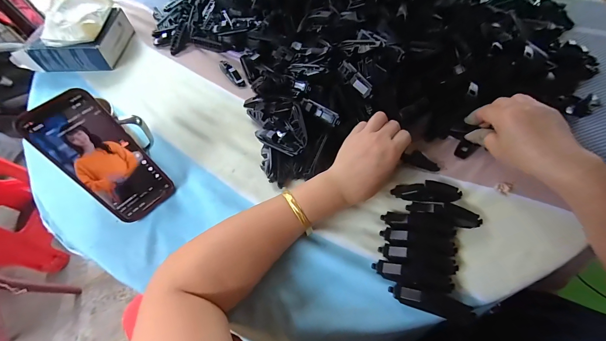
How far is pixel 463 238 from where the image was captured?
1.017ft

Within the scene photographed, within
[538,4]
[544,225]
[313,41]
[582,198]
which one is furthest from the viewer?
[538,4]

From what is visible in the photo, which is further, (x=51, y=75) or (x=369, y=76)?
(x=51, y=75)

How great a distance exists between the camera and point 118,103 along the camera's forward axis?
480 mm

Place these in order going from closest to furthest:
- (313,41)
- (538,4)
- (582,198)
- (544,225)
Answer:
(582,198) < (544,225) < (313,41) < (538,4)

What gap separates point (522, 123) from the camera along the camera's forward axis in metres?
0.286

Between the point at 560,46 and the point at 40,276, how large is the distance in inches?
77.23

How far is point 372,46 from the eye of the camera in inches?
14.06

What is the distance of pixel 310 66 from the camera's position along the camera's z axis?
0.389 meters

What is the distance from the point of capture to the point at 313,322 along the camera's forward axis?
28.0 cm

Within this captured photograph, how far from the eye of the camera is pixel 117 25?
1.847 ft

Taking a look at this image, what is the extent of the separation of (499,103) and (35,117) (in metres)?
0.521

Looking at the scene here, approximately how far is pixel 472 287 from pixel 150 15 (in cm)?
80.9

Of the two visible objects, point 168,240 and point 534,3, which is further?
point 534,3

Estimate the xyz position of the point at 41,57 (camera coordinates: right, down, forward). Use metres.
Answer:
(-0.511, -0.221, 0.522)

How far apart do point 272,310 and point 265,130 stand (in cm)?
22.8

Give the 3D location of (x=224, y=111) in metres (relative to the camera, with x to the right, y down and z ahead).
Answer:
(-0.133, -0.101, 0.454)

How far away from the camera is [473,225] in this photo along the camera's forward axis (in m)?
0.308

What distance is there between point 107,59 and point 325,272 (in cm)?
58.5

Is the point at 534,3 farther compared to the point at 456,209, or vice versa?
the point at 534,3

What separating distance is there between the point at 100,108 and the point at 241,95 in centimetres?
21.0

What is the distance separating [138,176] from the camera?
347 mm

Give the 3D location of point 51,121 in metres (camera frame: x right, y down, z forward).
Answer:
(-0.275, -0.053, 0.292)
